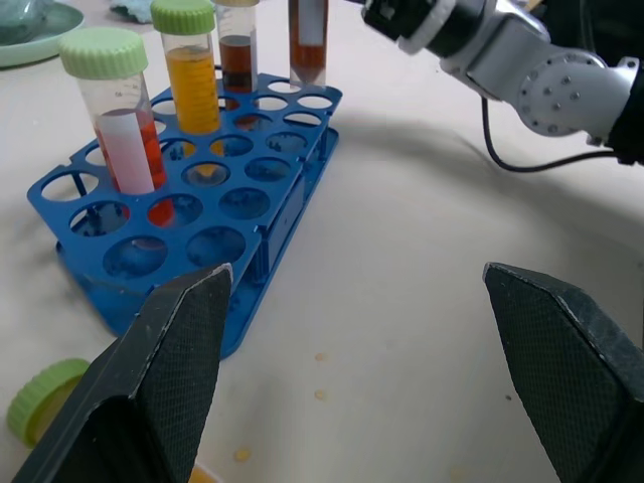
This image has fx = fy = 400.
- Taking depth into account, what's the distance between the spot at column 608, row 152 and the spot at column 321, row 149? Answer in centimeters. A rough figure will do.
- 22cm
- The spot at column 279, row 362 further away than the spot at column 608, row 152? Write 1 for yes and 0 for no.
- 0
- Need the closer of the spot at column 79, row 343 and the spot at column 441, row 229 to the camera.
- the spot at column 79, row 343
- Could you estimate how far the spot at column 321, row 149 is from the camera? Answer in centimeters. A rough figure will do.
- 31cm
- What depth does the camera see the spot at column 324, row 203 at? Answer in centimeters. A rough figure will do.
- 29cm
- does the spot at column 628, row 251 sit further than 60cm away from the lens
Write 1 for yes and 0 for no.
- 0
